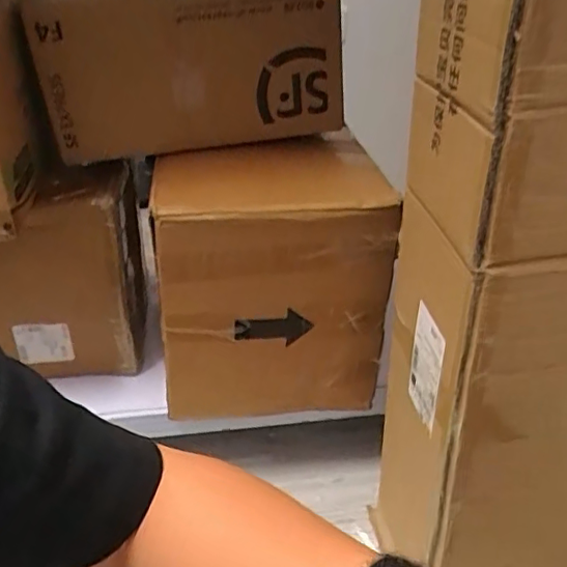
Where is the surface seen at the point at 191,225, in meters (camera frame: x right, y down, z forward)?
(-0.109, -0.069, 0.701)

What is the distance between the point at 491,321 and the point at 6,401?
37.8 cm

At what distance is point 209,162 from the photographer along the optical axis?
0.794 metres

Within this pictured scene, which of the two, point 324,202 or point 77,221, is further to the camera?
point 77,221

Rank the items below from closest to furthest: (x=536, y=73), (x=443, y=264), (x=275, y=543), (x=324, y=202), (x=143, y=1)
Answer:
(x=275, y=543) → (x=536, y=73) → (x=443, y=264) → (x=324, y=202) → (x=143, y=1)

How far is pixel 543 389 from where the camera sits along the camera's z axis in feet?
1.797

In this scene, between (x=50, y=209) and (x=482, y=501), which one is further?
(x=50, y=209)

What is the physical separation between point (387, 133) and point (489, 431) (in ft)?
1.957

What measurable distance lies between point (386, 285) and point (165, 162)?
33.8cm

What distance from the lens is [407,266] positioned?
0.642 meters

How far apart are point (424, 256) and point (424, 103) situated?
0.490 ft

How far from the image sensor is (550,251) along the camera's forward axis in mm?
475

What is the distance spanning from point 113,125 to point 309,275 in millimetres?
441

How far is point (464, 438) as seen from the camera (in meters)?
0.586

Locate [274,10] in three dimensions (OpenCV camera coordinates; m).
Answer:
(-0.011, -0.335, 0.723)

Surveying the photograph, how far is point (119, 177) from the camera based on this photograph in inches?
35.19

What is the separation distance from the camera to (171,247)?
706 millimetres

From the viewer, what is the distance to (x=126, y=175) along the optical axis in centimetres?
89.0

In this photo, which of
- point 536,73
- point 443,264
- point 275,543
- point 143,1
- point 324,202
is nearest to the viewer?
point 275,543

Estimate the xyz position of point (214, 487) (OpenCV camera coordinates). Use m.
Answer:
(-0.036, 0.104, 0.306)

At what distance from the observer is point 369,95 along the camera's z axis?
3.093 ft

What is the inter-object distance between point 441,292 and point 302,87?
367mm

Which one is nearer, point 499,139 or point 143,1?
point 499,139
